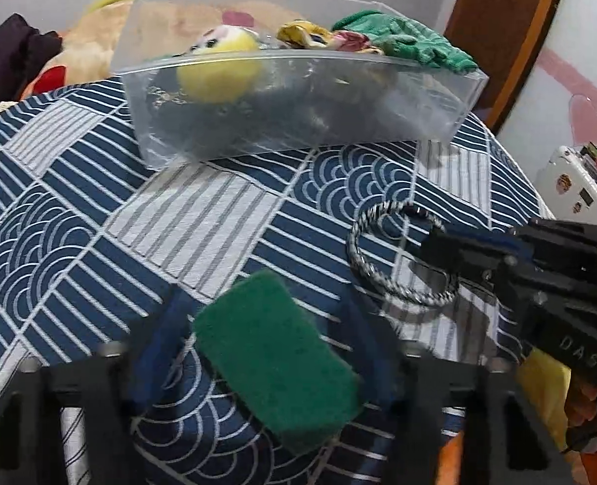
| farther of the spot at x=508, y=80 and the spot at x=123, y=383 | the spot at x=508, y=80 |
| farther of the spot at x=317, y=138 and the spot at x=182, y=124 | the spot at x=317, y=138 |
| farther of the spot at x=240, y=208 and the spot at x=441, y=126 | the spot at x=441, y=126 |
| estimated depth of the spot at x=254, y=399 | 92 millimetres |
| true distance the spot at x=441, y=126 to the spot at x=182, y=124 | 206 millimetres |
| line length the spot at x=508, y=80 to the spot at x=317, y=138 | 1342 millimetres |
| the spot at x=254, y=399 to the spot at x=240, y=208 dist | 102 millimetres |
